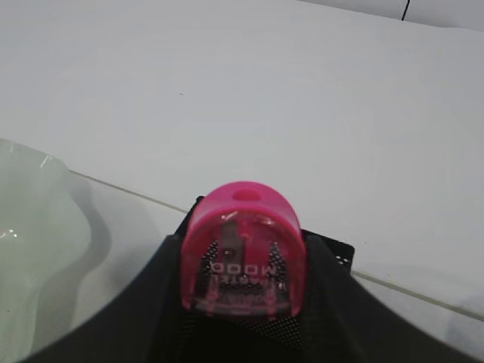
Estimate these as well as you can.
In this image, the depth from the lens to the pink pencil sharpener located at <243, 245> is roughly 10.2 cm.
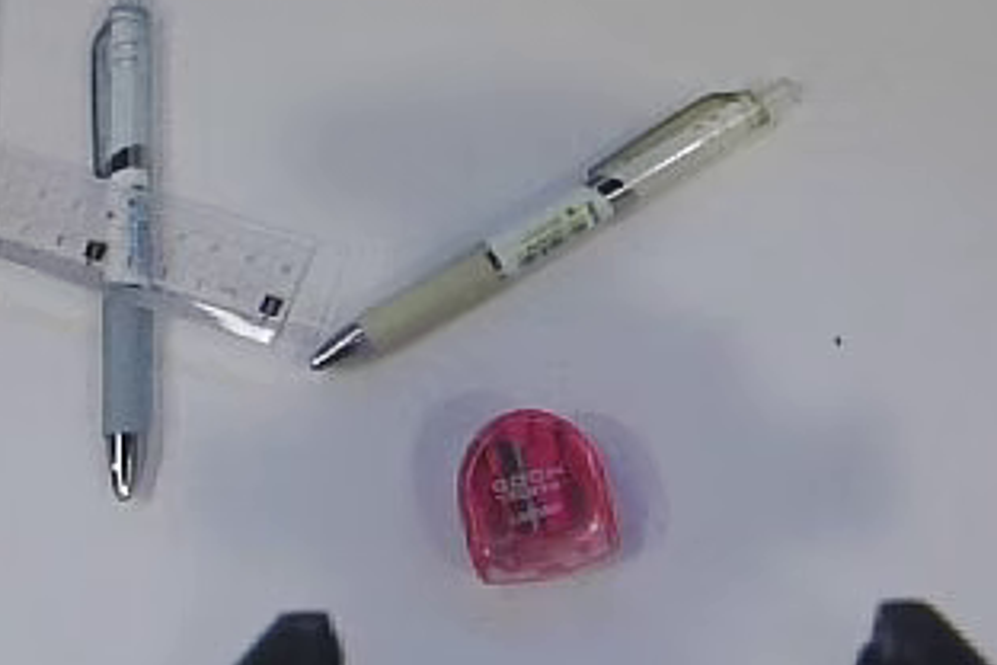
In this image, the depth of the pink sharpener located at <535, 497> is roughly 37.8 cm.
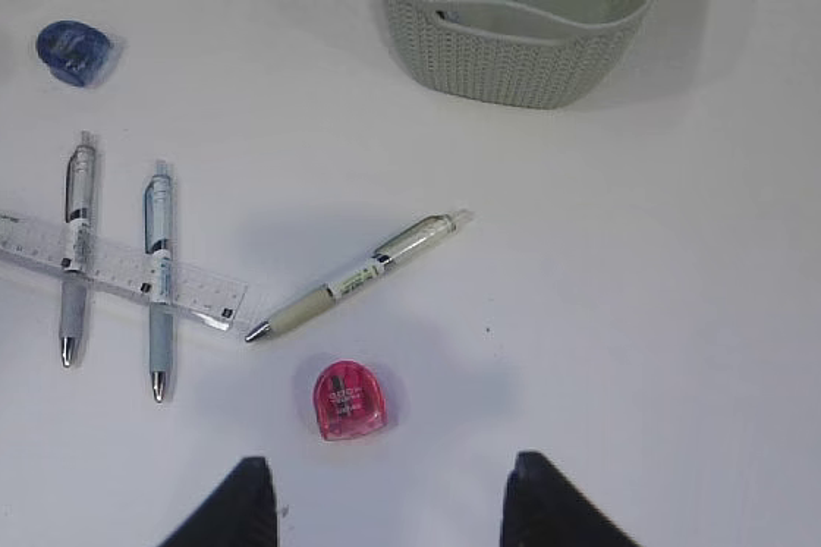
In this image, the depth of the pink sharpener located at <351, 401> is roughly 37.9 cm.
